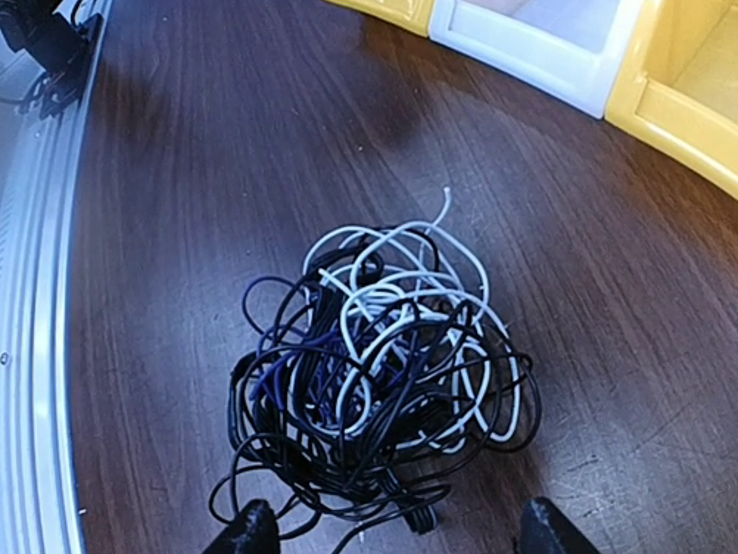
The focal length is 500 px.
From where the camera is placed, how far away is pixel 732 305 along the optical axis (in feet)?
0.601

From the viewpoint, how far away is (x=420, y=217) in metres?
0.257

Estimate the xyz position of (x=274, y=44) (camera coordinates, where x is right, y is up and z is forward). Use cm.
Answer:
(-7.8, 18.7, 37.1)

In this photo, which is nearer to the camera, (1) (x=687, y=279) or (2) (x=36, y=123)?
(1) (x=687, y=279)

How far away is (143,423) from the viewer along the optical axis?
26.3cm

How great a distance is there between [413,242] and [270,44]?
234mm

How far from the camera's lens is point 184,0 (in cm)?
48.1

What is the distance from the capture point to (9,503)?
0.896ft

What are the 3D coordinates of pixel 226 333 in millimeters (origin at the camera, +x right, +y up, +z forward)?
(-79, -31, 268)

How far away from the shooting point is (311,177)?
294 millimetres

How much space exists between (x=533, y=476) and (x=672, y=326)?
0.089 meters

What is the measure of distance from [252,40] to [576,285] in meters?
0.331

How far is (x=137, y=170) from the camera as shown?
1.189 feet

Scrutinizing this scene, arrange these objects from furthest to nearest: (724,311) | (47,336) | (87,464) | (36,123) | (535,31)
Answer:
(36,123), (47,336), (87,464), (535,31), (724,311)

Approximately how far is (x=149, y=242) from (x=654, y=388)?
0.312 m

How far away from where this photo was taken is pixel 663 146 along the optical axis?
195mm

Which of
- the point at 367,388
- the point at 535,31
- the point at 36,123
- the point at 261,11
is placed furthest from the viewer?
the point at 36,123

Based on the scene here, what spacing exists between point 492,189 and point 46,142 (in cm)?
47.2

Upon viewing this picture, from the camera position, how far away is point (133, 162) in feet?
1.211

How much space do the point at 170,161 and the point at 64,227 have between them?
120 mm

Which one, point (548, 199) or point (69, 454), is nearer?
point (548, 199)

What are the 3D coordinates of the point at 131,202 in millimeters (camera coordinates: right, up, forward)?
(-180, 55, 348)

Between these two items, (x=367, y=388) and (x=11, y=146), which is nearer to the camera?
(x=367, y=388)
